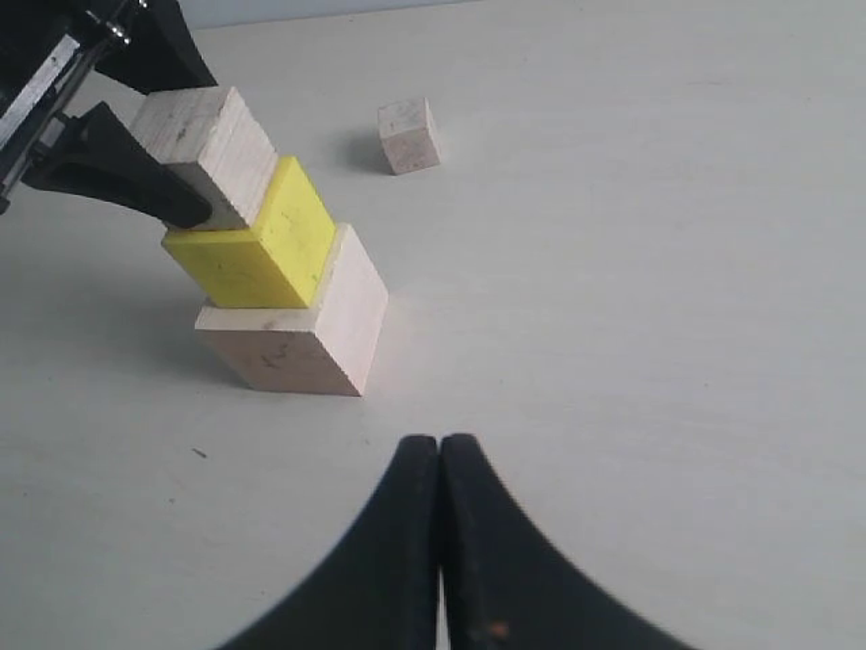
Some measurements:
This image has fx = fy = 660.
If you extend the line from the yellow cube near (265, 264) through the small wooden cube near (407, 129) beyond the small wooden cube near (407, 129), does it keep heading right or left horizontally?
right
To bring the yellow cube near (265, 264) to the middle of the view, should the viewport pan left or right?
left
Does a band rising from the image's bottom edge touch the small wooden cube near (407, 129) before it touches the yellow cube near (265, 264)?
no
